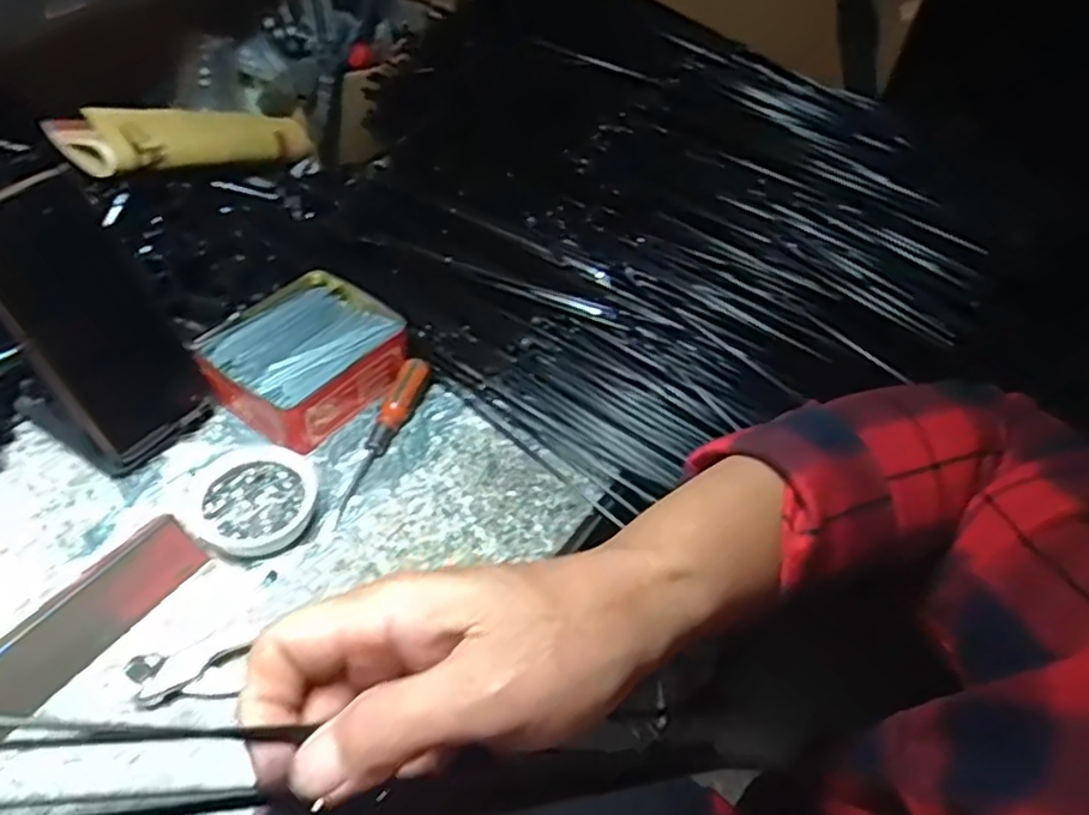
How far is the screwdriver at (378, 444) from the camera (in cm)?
52.0
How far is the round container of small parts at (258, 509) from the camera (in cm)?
47.2
